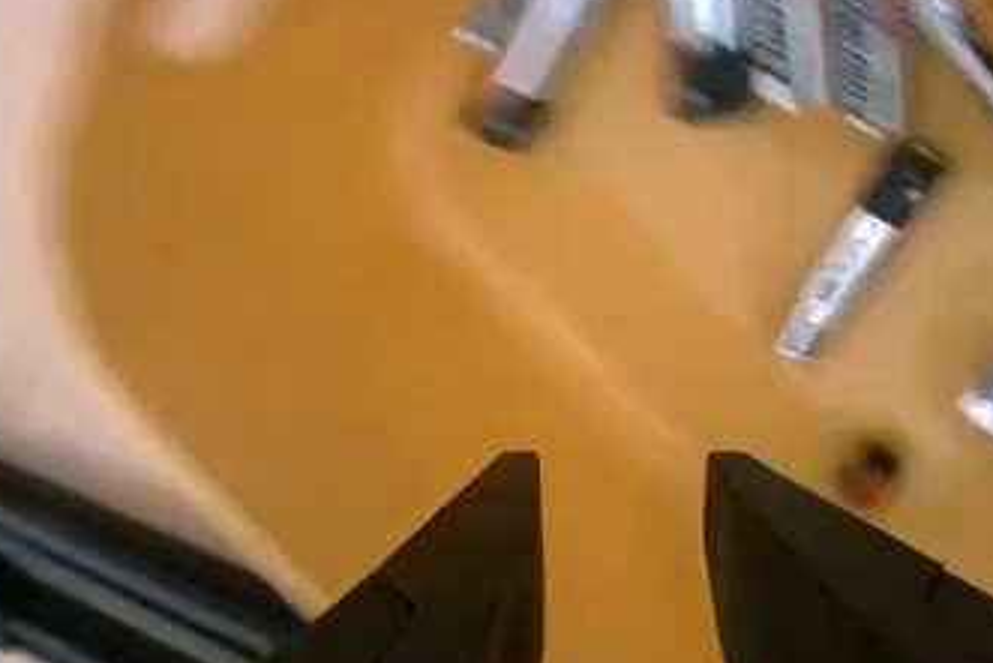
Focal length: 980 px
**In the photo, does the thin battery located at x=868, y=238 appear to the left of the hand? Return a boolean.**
False

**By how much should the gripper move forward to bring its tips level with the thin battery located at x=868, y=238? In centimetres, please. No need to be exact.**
6 centimetres.

